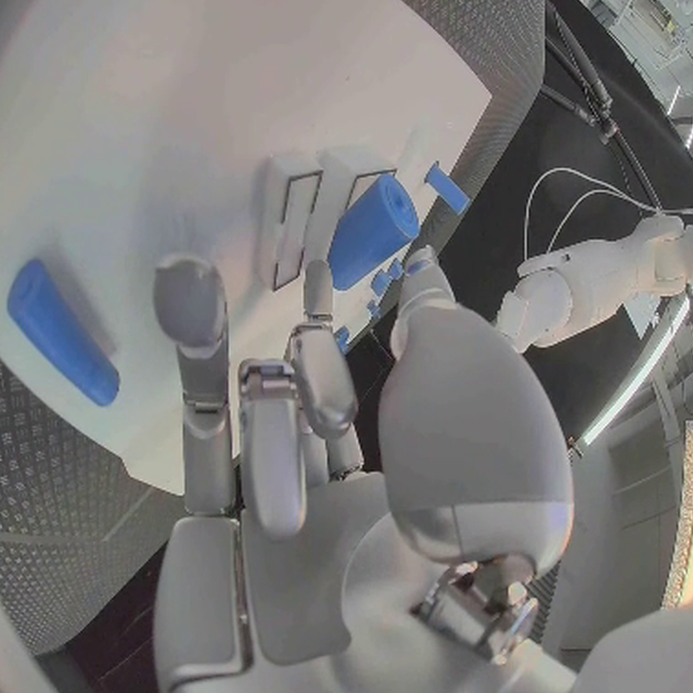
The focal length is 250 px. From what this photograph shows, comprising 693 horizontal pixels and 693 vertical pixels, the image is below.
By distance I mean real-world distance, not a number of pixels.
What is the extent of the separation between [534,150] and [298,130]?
28.99 inches

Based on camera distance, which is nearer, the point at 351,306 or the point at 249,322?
the point at 249,322

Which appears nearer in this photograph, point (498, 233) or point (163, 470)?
point (163, 470)

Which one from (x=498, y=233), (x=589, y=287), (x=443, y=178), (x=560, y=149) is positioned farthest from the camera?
(x=498, y=233)

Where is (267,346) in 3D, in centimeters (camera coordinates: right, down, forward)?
(-6.2, 0.0, 18.9)

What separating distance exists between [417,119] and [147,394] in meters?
0.208

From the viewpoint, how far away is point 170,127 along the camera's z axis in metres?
0.049

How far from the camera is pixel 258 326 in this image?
16.0 cm

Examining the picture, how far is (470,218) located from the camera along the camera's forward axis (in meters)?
0.662

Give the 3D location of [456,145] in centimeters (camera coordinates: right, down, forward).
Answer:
(11.4, -17.1, 21.1)

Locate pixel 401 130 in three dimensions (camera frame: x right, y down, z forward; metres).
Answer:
(0.033, -0.109, 0.130)

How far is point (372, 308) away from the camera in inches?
12.87

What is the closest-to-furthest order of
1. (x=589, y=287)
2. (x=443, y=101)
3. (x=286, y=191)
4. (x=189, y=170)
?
(x=189, y=170) → (x=286, y=191) → (x=443, y=101) → (x=589, y=287)

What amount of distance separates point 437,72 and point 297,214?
120 mm

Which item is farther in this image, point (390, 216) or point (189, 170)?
point (390, 216)

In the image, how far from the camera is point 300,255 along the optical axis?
0.405 feet

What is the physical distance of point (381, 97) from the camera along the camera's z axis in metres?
0.099

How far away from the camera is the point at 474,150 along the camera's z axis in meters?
0.291

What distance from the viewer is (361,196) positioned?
0.372ft

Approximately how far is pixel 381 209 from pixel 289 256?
0.048m

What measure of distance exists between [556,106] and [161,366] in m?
0.848

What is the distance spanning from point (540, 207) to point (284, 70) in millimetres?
785

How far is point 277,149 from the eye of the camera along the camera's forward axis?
82 millimetres
